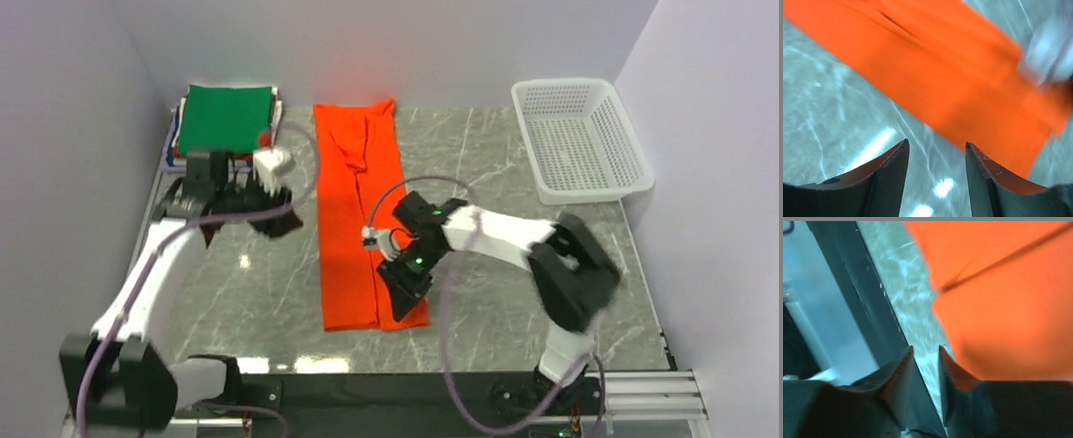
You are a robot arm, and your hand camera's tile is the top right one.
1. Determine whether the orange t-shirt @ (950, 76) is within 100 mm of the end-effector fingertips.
nope
